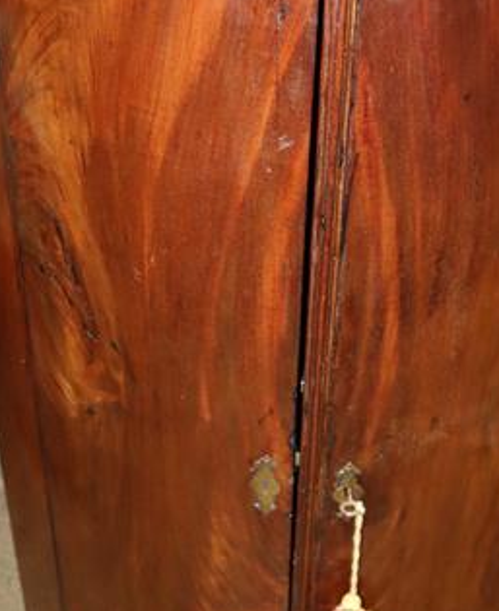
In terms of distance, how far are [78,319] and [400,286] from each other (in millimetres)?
327

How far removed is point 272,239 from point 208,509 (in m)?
0.35

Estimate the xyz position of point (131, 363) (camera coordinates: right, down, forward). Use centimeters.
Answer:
(-11, 6, 116)

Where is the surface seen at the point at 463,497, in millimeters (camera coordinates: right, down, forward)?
(221, 199, 1226)

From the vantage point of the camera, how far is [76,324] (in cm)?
118

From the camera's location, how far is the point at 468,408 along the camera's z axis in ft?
3.78

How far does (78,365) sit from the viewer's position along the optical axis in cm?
121

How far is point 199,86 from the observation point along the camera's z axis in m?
0.94

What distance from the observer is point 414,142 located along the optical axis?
3.12 feet

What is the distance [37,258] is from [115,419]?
18cm

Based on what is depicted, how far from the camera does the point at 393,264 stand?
1020mm

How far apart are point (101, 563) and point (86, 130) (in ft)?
1.87

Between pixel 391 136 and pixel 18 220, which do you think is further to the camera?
pixel 18 220

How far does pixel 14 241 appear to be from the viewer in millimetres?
1175

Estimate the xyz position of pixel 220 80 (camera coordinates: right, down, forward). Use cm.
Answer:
(-2, -18, 93)

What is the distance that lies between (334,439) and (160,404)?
0.17 meters

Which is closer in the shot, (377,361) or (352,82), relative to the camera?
(352,82)

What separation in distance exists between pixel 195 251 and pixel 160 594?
480 mm

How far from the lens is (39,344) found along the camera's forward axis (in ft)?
4.07

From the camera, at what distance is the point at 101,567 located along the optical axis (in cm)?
139

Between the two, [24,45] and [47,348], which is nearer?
[24,45]
